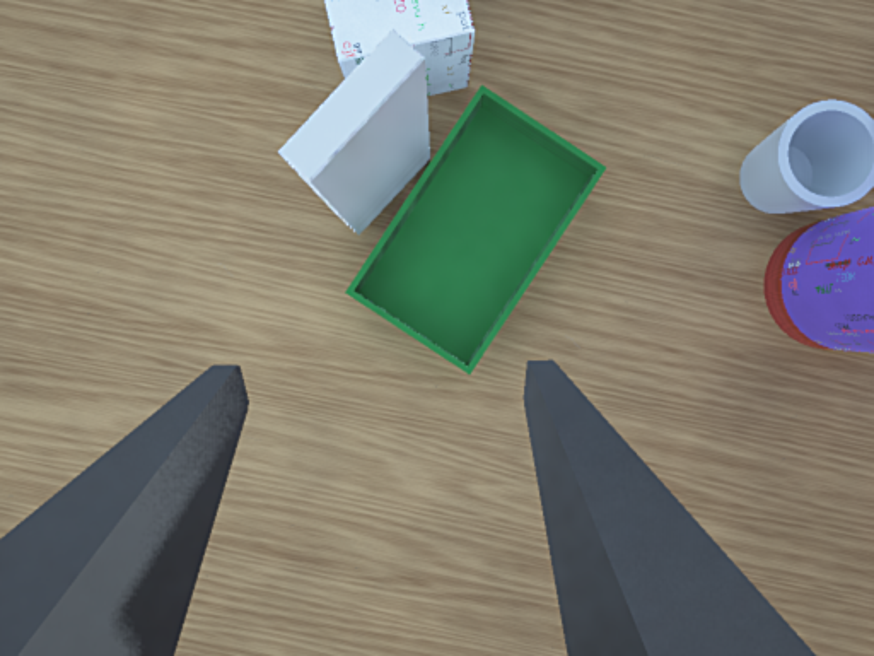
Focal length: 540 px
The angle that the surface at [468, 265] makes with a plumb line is 90 degrees.
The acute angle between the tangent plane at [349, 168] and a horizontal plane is 90 degrees.
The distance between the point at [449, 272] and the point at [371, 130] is 10.9 centimetres.
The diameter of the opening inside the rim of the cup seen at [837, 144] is 4.0 centimetres.
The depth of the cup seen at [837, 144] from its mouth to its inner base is 3.5 centimetres.
